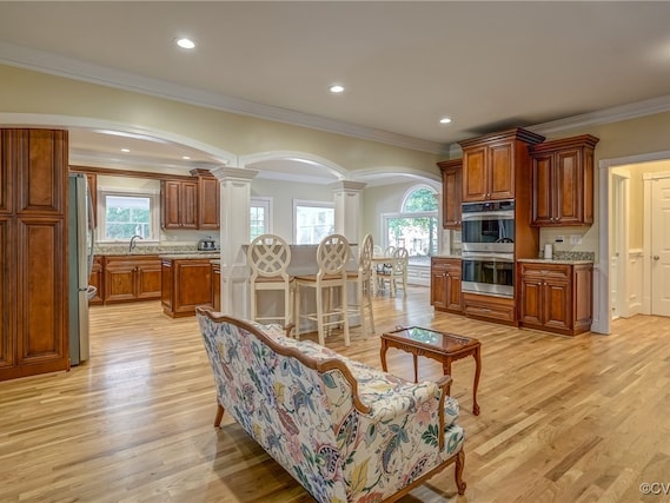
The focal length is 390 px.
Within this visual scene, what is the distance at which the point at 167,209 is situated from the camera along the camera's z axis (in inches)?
309

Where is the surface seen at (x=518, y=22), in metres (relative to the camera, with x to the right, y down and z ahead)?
(1.34, -1.67, 2.87)

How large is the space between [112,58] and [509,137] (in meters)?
4.64

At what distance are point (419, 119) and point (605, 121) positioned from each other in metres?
2.30

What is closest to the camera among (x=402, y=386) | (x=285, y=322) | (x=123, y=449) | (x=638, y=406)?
(x=402, y=386)

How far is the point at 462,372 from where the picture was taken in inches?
140

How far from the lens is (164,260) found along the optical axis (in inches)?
248

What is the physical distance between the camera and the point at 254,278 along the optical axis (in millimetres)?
4293

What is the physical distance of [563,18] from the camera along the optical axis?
9.24 ft

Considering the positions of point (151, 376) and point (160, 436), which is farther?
point (151, 376)

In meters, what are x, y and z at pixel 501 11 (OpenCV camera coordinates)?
(1.15, -1.66, 2.71)

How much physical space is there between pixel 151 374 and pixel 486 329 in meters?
4.04

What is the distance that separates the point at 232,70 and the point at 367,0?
163 centimetres

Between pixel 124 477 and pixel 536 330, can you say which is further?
pixel 536 330

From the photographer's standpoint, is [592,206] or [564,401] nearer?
[564,401]

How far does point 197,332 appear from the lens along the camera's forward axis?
16.7ft

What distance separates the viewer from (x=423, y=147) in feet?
21.3

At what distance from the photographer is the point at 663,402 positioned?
9.55 feet

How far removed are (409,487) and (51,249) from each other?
3.54 metres

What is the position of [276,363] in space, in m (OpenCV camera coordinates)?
(-0.24, 0.46, 1.61)

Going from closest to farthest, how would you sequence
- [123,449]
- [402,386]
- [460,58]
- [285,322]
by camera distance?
[402,386], [123,449], [460,58], [285,322]

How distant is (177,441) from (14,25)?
3.20 meters

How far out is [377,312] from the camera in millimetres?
6439
